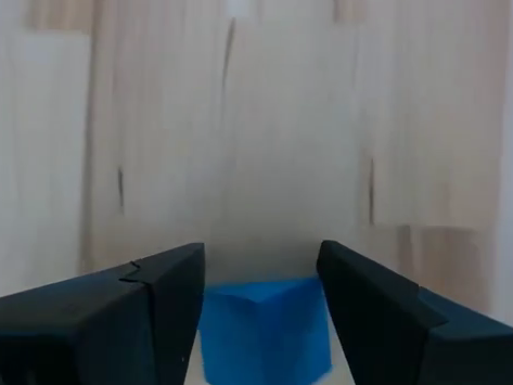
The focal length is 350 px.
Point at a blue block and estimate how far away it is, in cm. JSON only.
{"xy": [263, 324], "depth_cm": 9.1}
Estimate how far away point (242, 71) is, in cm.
10.2
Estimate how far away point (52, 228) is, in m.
0.105
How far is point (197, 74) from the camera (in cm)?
10.3
